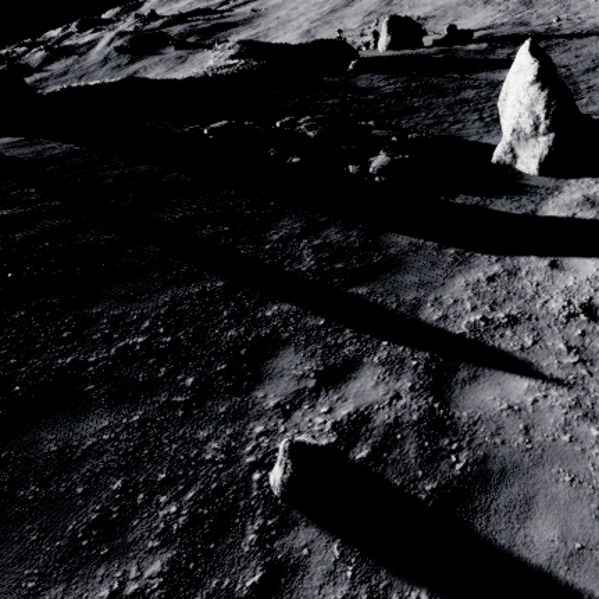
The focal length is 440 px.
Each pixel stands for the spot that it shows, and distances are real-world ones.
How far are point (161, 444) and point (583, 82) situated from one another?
23.3m

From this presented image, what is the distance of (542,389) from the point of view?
4328mm

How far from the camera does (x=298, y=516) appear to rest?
11.3 ft

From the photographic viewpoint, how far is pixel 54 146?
13.3 metres

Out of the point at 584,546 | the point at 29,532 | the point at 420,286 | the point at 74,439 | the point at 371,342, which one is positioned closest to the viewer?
the point at 584,546

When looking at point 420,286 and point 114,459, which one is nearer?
point 114,459

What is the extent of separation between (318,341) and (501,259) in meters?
3.62

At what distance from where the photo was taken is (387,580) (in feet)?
9.69

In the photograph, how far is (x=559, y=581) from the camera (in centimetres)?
280

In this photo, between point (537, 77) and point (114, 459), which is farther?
point (537, 77)

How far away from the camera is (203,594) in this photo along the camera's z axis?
3.02 metres

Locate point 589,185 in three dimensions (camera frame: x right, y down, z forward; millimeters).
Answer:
(6199, -2404, 9240)

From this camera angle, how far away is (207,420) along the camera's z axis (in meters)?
4.41

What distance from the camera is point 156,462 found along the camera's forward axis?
400 cm

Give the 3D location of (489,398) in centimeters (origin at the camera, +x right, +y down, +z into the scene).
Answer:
(192, 100, 431)

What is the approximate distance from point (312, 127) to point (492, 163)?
18.0 feet

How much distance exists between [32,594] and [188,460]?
137 centimetres

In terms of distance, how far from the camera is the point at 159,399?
4.67 meters

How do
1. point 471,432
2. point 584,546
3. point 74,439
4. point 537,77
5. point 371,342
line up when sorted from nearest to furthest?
point 584,546 → point 471,432 → point 74,439 → point 371,342 → point 537,77

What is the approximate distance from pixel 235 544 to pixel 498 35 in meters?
44.0

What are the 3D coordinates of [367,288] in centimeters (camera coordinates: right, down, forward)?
(101, -14, 650)

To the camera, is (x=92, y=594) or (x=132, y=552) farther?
(x=132, y=552)

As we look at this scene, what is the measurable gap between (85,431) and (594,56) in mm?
29868
